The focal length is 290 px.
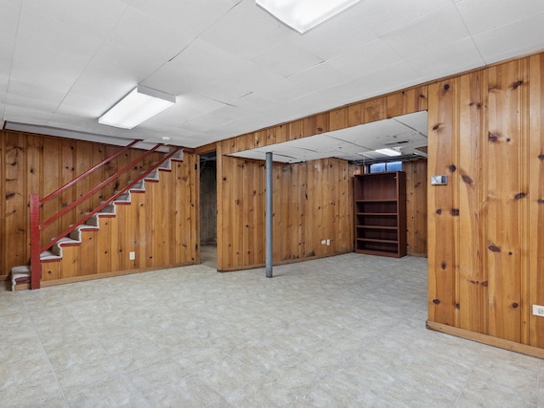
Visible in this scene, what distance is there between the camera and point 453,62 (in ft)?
7.71

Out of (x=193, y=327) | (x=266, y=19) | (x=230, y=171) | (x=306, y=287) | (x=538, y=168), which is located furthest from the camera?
(x=230, y=171)

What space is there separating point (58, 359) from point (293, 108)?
3.16m

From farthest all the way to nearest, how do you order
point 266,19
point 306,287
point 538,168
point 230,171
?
point 230,171 > point 306,287 > point 538,168 > point 266,19

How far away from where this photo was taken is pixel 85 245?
174 inches

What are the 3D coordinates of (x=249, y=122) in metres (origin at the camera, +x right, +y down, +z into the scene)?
(-0.32, -1.11, 4.02)

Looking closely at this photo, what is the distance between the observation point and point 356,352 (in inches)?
87.8

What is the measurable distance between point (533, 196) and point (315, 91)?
6.53ft

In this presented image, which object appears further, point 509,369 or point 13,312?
point 13,312

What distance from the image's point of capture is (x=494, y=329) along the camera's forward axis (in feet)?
7.70

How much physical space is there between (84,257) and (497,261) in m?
5.05

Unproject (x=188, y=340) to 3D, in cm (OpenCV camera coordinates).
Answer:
(-68, 112, 241)

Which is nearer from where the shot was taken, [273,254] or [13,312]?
[13,312]

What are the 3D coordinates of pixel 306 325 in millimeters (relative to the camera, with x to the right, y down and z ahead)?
(317, 1122, 2725)

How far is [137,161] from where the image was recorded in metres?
5.20

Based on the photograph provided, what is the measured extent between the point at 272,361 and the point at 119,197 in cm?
425

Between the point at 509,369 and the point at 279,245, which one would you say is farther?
the point at 279,245

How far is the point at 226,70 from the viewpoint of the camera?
250 cm

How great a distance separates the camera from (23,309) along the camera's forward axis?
10.2ft

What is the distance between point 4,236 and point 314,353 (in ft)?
16.1

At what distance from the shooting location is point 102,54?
7.26 feet

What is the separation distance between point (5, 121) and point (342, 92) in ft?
14.4

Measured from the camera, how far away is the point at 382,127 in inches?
131
